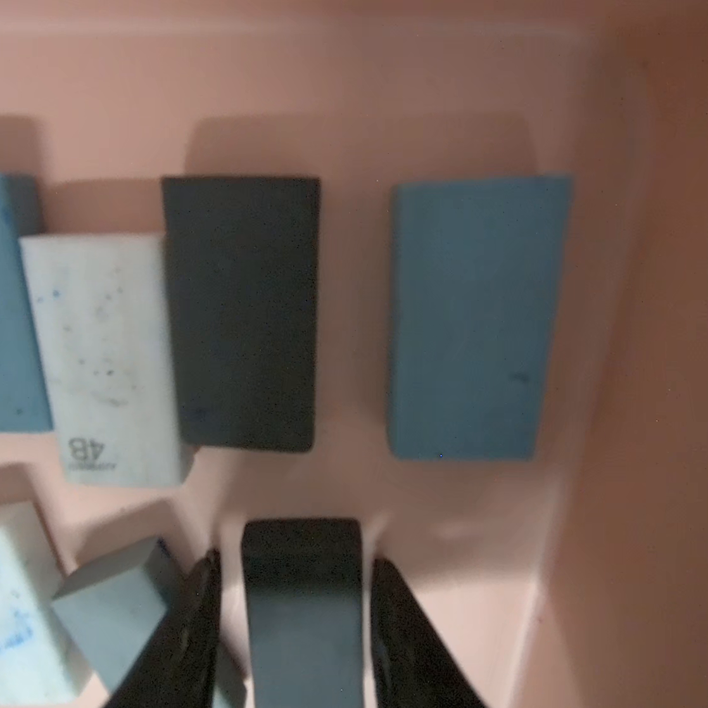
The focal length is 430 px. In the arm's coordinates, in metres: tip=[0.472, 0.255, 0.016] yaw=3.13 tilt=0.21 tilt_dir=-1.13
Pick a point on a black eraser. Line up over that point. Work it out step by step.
Black eraser: at (298, 614)
Spot straight below the gripper: (303, 579)
Gap right in the picture ~ 0.000 m
Gap up in the picture ~ 0.001 m
Picture right, in the arm's axes = (cos(yaw), sin(yaw)) = (cos(3.13), sin(3.13)) = (-1.000, 0.012)
Picture up, in the arm's axes = (-sin(yaw), cos(yaw)) = (-0.012, -1.000)
Move = gap right * picture right + gap up * picture up = 0.000 * (-1.000, 0.012) + 0.001 * (-0.012, -1.000) = (0.000, -0.001) m
New position = tip + move = (0.472, 0.255) + (0.000, -0.001) = (0.472, 0.254) m
Distance to move = sqrt(0.000**2 + (-0.001)**2) = 0.001 m
Lined up to begin with (within 0.02 m)? 0.001 < 0.02, so yes
